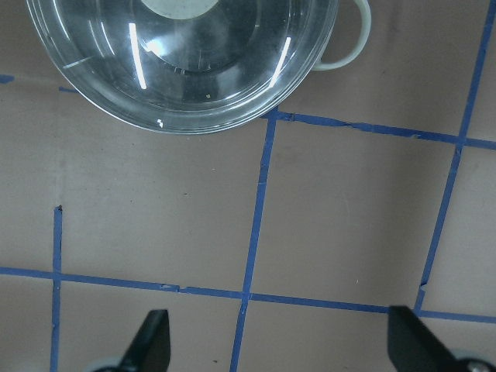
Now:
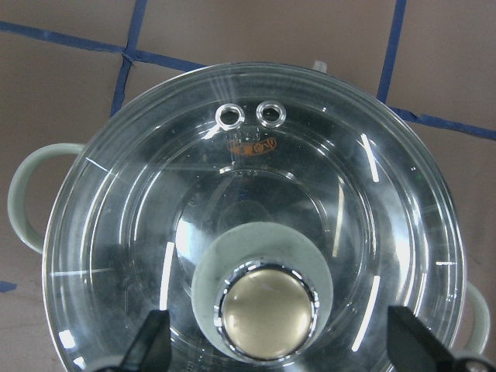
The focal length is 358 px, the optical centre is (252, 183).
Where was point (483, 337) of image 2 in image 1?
[364, 30]
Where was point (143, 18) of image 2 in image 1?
out of view
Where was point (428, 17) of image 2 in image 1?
out of view
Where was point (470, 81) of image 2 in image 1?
out of view
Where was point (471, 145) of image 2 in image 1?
out of view
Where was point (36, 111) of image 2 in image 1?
out of view
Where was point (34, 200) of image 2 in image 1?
out of view
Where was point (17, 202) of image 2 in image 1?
out of view
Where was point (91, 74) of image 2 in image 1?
out of view
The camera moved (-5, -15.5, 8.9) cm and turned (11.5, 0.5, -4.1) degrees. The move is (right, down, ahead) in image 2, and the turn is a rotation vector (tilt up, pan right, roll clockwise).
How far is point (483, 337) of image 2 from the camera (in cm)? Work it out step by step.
Match in image 1: (364, 30)
Lens distortion: small
Without the rotation = (364, 30) rotated by (-11.5, -0.5, 4.1) degrees = (362, 117)
Shift in y = 117 - 337 = -220 px
Pixels from centre = 117 - 183 = -66 px
Depth = (focal length * move down - pixels from centre * move ahead) / shift = (358 * (-15.5) - (-66) * 8.9) / (-220) = (-5549 - (-587.4)) / (-220) = -4961.6 / (-220) = 22.6 cm
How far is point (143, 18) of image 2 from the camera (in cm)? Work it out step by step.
Match in image 1: out of view, so can't triangulate
Estimated depth ~ 33.1 cm
